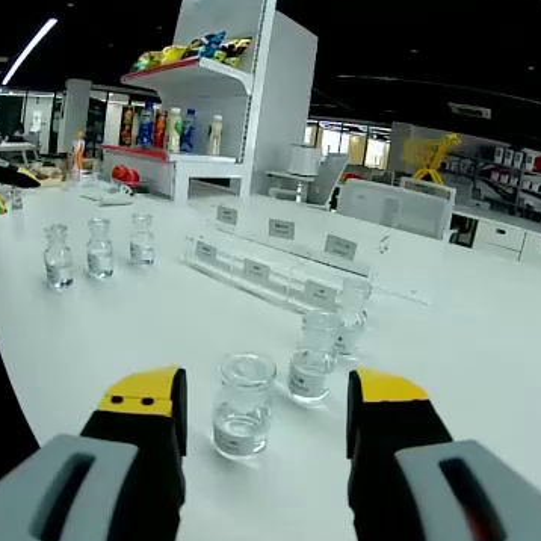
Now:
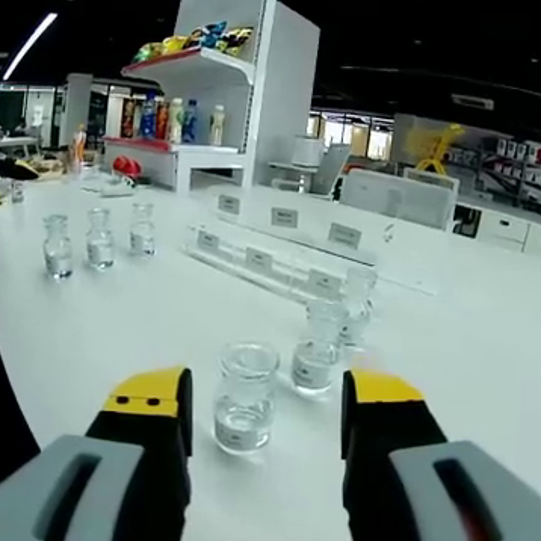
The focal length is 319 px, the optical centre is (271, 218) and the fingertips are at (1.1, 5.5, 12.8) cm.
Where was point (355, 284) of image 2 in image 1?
[351, 295]
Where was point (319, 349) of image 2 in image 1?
[314, 359]
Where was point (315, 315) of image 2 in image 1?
[310, 325]
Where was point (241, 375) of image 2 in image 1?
[239, 384]
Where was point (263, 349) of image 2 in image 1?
[260, 359]
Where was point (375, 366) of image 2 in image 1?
[378, 368]
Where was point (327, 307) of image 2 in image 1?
[322, 318]
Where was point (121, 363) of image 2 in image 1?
[119, 367]
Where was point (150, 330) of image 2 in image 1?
[150, 338]
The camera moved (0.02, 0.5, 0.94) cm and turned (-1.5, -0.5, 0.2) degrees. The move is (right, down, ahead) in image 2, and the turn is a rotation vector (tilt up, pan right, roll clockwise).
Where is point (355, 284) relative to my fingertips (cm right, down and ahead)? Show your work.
Same point in image 1: (351, 295)
Lens distortion: small
With the camera's turn undone = (351, 295) rotated by (1.5, 0.5, -0.2) degrees = (354, 286)
Parallax in y = 286 − 284 = 2 px, too small to triangulate
Depth by eye ≈ 34.0 cm
Right of the camera ≈ 9.4 cm
Down from the camera ≈ 7.4 cm
From the fingertips = (right, down, depth) − fingertips = (9.4, 7.4, 34.0) − (1.1, 5.5, 12.8) = (8.3, 1.9, 21.2) cm
Between the fingers? no
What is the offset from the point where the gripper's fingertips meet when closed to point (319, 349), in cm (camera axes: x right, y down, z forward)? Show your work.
Same point in image 1: (314, 359)
Lens distortion: too large to triangulate
Depth by eye ≈ 26.1 cm
Right of the camera ≈ 4.3 cm
Down from the camera ≈ 11.6 cm
From the fingertips = (right, down, depth) − fingertips = (4.3, 11.6, 26.1) − (1.1, 5.5, 12.8) = (3.2, 6.1, 13.3) cm
Between the fingers? no
